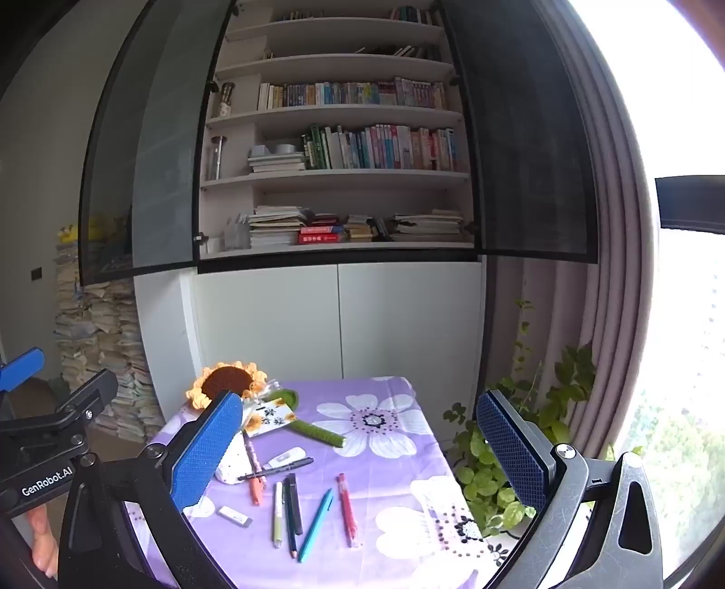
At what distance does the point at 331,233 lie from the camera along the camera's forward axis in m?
0.90

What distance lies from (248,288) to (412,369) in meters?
0.64

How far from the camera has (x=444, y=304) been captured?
955mm

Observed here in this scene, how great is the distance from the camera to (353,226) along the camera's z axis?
0.98 meters

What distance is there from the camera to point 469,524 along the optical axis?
0.27m

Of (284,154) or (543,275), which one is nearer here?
(543,275)

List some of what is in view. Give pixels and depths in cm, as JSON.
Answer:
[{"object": "cup", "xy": [229, 467], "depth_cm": 34.8}]

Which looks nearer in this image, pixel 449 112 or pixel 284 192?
pixel 449 112

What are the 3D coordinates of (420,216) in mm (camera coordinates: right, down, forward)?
(226, -353, 1003)

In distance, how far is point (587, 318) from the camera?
1.725 feet

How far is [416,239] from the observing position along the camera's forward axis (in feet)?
3.36

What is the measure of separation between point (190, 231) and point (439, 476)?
1005mm

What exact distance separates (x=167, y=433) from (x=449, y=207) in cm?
127.2

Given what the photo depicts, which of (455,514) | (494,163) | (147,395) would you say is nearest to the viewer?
(455,514)

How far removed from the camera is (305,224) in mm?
942

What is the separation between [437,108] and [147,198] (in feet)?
3.75

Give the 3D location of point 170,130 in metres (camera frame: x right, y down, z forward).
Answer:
(-0.619, -0.582, 0.608)

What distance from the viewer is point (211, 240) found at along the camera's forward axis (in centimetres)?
91.6
